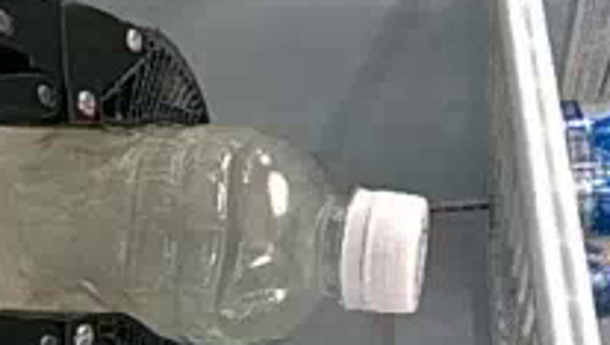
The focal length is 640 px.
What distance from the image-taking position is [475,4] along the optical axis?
31.8 centimetres

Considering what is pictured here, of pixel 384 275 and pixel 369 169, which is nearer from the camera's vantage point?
pixel 384 275

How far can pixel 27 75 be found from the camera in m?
0.133

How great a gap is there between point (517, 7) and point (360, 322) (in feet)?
1.243

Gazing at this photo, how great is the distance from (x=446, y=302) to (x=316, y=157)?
17.5cm

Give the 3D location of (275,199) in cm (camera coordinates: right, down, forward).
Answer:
(-0.6, 0.6, 14.5)

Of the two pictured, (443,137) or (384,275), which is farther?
(443,137)

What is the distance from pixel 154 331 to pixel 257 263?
3.1 centimetres

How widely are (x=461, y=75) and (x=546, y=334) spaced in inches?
9.33

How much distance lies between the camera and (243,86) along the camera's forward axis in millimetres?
391

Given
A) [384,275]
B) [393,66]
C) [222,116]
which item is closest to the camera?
[384,275]

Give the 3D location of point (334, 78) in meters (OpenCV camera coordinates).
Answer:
(0.018, -0.054, 0.378)

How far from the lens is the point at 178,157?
146mm

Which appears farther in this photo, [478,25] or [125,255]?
[478,25]

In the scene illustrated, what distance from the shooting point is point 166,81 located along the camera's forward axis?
168 millimetres

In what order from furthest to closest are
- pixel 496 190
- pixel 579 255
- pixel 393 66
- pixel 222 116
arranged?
1. pixel 496 190
2. pixel 222 116
3. pixel 393 66
4. pixel 579 255

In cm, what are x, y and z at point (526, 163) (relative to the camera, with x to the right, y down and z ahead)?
(6.4, -0.3, 18.0)

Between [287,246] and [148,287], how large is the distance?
0.100ft

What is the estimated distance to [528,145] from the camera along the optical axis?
181mm

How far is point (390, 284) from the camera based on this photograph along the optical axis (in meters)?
0.141

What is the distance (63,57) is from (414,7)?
0.715 feet

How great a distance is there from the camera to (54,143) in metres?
0.152

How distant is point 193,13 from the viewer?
0.336 metres
